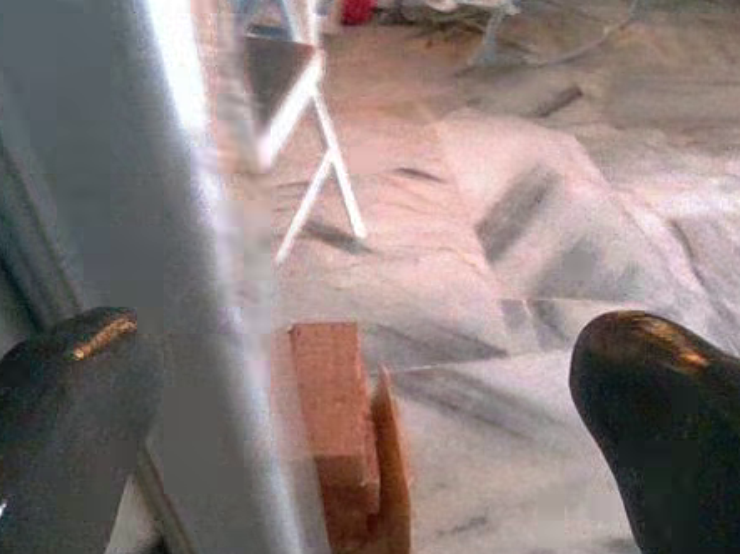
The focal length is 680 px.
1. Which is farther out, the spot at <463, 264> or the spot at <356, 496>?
Probably the spot at <463, 264>.
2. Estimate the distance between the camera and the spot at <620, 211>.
I'd say 134 cm.
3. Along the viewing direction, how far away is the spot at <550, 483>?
Looks like 90 cm.
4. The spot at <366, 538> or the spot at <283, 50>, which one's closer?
The spot at <366, 538> is nearer.
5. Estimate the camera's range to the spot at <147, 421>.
Roughly 10 cm.
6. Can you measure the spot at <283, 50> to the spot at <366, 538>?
roughly 68 cm
